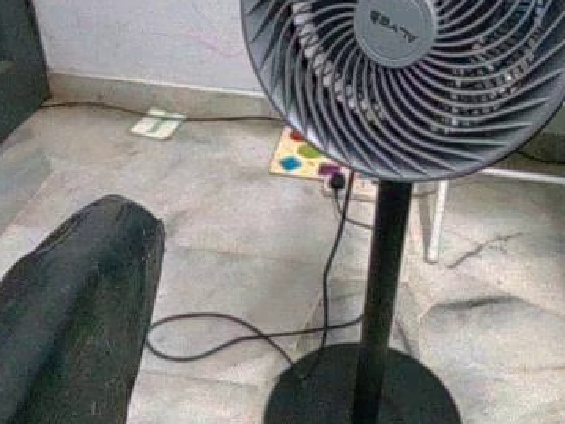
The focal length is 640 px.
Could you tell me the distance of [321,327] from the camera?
1109mm

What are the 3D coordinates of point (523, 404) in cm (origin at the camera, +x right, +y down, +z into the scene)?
(37.8, 30.2, 99.1)

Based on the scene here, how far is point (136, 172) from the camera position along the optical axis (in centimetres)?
142.7

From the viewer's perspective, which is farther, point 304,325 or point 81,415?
point 304,325

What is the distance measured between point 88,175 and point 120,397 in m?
1.394

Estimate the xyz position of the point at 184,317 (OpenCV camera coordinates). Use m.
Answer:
(-0.167, 0.182, 1.124)

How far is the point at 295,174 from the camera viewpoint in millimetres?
1422

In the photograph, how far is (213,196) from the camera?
4.487 feet

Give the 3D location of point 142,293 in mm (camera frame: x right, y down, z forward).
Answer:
(-20, 12, 95)

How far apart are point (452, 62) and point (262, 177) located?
971 mm

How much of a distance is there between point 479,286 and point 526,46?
814mm

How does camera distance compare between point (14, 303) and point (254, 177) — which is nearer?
point (14, 303)

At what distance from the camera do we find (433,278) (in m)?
1.198

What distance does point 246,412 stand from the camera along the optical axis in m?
0.985

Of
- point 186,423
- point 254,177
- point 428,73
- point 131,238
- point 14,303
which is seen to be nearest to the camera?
point 14,303

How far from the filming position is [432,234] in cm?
123.1

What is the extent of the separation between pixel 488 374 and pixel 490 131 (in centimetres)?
67.2

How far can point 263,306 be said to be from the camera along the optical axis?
1143 millimetres

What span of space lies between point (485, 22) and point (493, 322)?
2.577 ft

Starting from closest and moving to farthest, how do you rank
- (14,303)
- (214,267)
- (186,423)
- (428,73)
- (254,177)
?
(14,303) → (428,73) → (186,423) → (214,267) → (254,177)

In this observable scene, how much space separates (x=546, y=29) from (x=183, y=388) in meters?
0.788

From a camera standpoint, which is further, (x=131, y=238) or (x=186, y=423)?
(x=186, y=423)

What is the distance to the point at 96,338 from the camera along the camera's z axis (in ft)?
0.249
